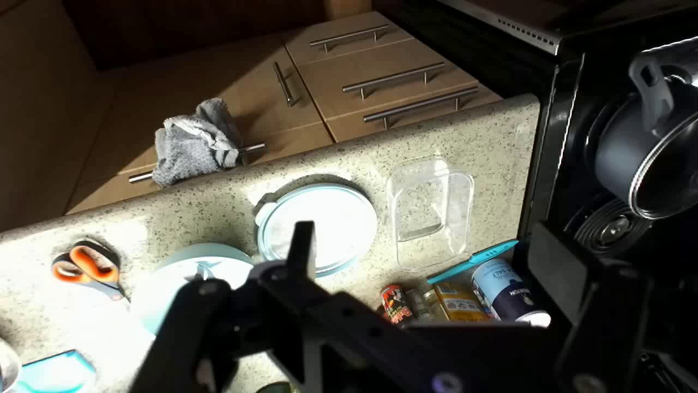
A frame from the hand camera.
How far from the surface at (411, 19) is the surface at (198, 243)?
~76.7 cm.
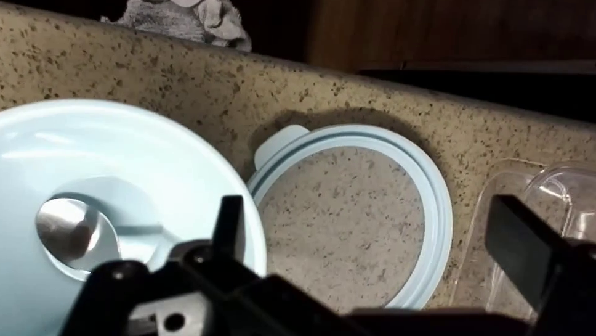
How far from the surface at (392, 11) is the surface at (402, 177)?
~94.1 cm.
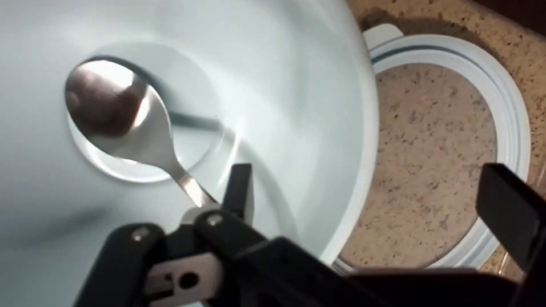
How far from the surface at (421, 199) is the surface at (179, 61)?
~19.0 cm.
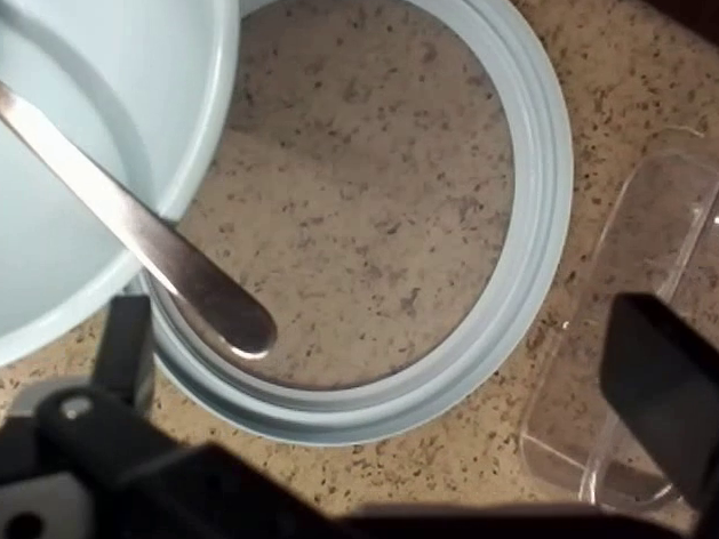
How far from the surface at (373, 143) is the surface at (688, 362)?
~19.5 cm.
